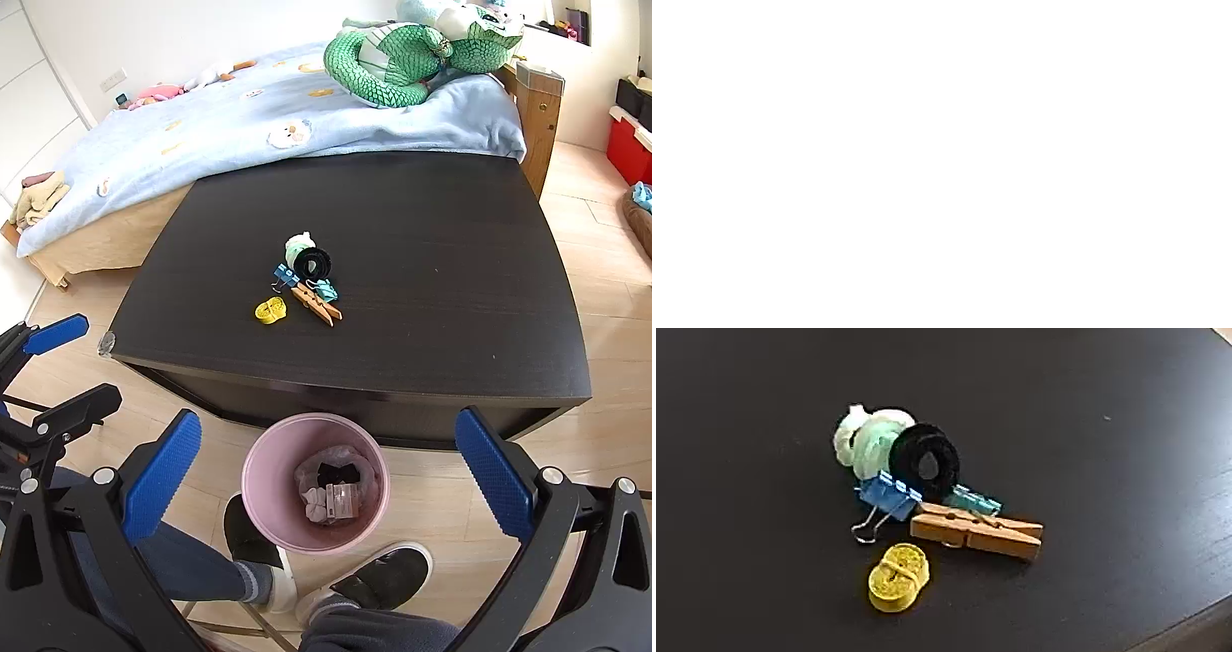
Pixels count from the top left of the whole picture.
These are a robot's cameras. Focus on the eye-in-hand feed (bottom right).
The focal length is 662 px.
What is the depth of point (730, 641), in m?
0.265
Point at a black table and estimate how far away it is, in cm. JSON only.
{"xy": [684, 545], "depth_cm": 29.4}
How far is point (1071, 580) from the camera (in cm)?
30.5
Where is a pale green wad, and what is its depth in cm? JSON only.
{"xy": [863, 434], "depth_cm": 31.1}
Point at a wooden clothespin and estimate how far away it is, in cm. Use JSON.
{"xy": [979, 531], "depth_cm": 30.1}
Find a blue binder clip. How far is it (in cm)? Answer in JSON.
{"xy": [884, 504], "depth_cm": 30.1}
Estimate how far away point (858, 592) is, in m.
0.288
